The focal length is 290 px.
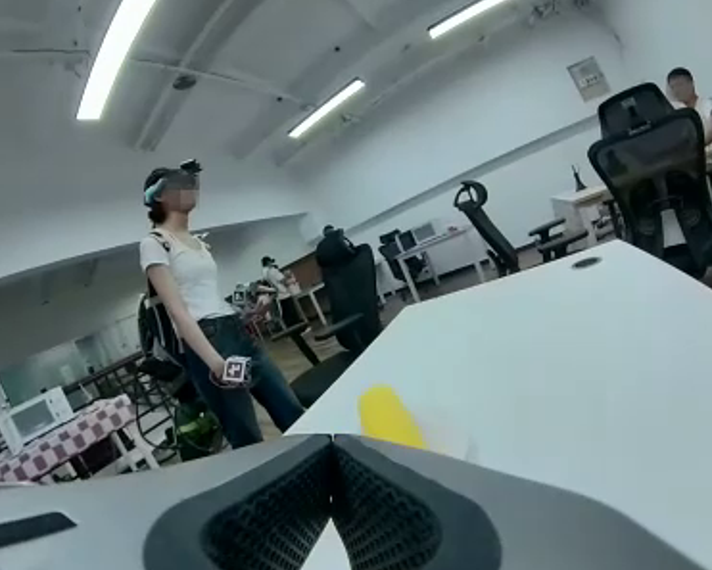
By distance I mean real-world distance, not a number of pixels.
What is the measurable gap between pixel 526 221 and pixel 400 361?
4471 millimetres

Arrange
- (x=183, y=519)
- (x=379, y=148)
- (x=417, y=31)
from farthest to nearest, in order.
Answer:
(x=379, y=148)
(x=417, y=31)
(x=183, y=519)

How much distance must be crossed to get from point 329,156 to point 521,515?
578.7 cm

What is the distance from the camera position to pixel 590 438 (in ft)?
0.651

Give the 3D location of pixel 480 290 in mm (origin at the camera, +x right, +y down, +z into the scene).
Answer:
(318, 13, 715)

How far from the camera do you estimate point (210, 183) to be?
4.109 metres

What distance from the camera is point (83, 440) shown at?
1.270 meters

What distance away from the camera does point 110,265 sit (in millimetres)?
4633

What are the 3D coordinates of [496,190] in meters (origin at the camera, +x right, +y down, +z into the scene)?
(2.147, -1.438, 4.159)

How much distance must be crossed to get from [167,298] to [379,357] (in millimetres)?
798

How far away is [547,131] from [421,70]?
203.5 cm

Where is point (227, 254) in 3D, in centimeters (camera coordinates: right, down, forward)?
(-250.7, -61.6, 534.4)

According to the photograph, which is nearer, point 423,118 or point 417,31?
point 417,31

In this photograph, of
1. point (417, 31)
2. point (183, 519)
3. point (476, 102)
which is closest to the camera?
point (183, 519)

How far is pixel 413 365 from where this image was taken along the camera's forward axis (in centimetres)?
49.3

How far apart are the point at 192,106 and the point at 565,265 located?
430.0cm

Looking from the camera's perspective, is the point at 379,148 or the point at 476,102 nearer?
the point at 476,102

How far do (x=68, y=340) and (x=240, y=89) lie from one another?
521.3 cm

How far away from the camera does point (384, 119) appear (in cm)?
455.9

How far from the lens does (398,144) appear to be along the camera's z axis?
460.9 cm

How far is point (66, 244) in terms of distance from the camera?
2.332 metres

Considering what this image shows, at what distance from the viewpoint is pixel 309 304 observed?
559.6cm

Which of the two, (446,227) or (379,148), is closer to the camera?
(446,227)
